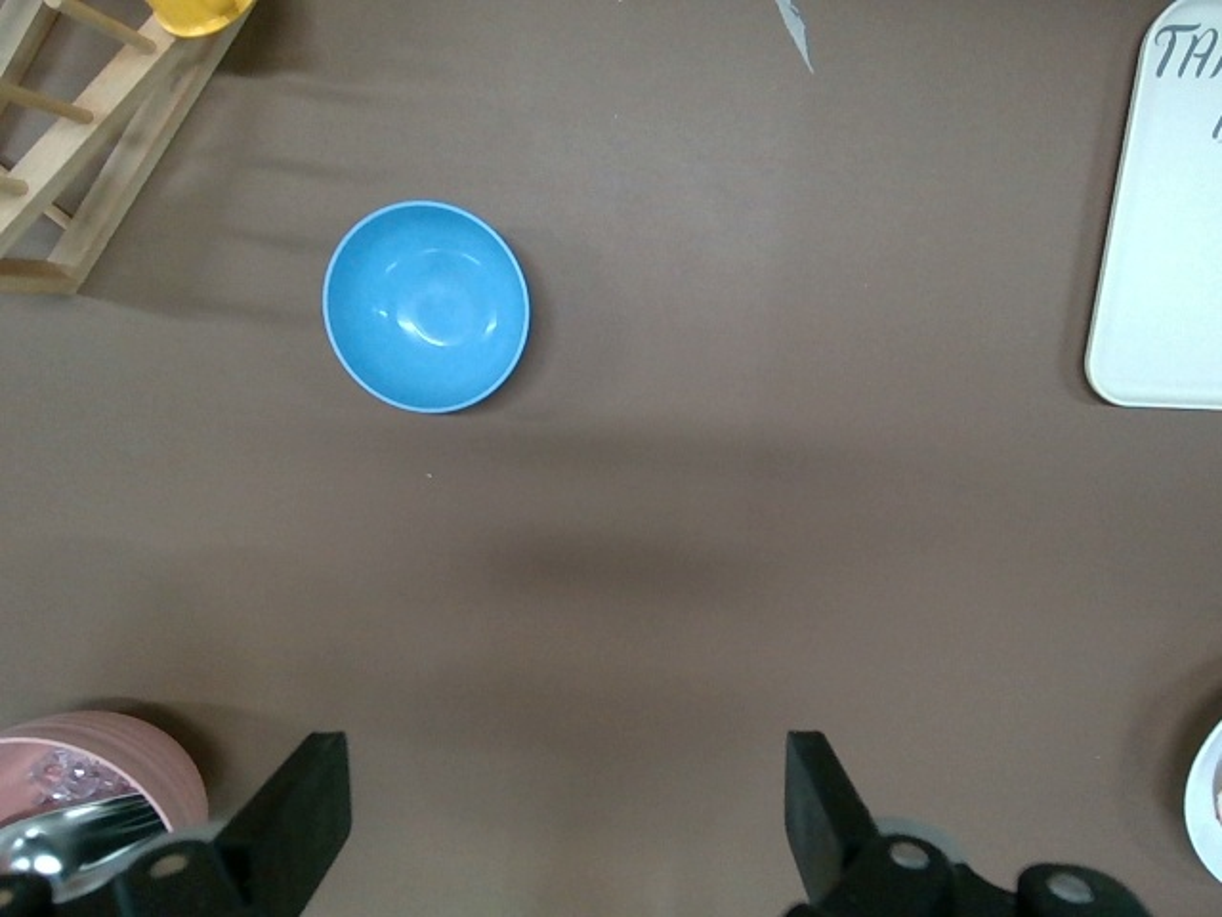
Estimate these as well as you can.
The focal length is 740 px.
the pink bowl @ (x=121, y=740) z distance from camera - 55.1 centimeters.
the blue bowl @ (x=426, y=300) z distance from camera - 52.0 centimeters.
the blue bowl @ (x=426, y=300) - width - 13.4 centimeters.
